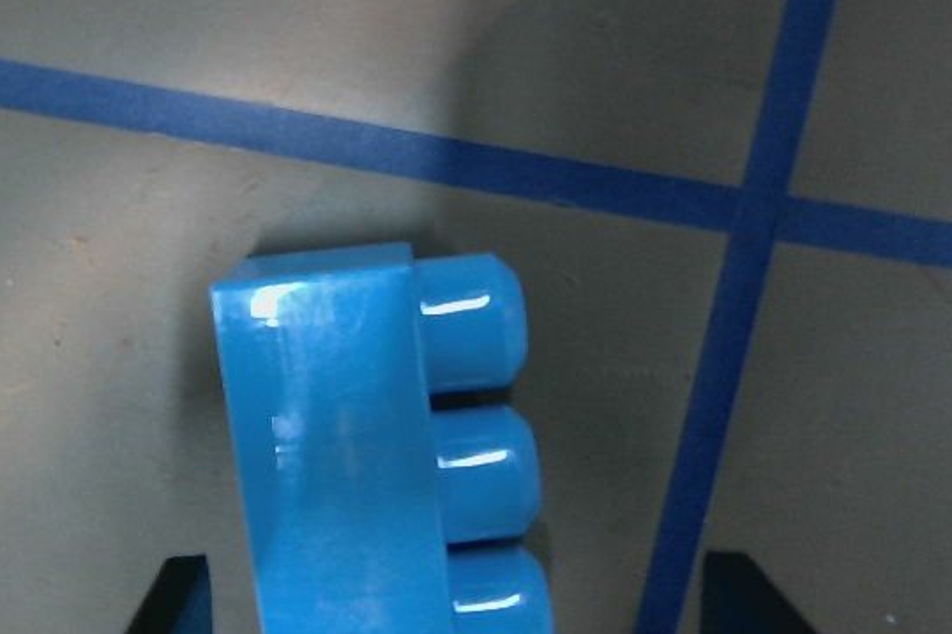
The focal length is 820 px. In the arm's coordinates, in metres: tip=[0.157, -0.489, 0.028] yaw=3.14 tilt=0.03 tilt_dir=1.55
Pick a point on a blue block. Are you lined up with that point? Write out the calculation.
Blue block: at (362, 481)
Going straight down, the gripper lands at: (460, 565)
Error right in the image ≈ -0.018 m
Error up in the image ≈ 0.020 m
Image right, in the arm's axes = (cos(yaw), sin(yaw)) = (cos(3.14), sin(3.14)) = (-1.000, 0.002)
Image up, in the arm's axes = (-sin(yaw), cos(yaw)) = (-0.002, -1.000)
Move = error right × image right + error up × image up = -0.018 × (-1.000, 0.002) + 0.020 × (-0.002, -1.000) = (0.018, -0.020) m
New position = tip + move = (0.157, -0.489) + (0.018, -0.020) = (0.175, -0.509) m
Distance to move = √(0.018² + (-0.020)²) = 0.027 m
Lined up (within 0.02 m)? 0.027 ≥ 0.02, so no
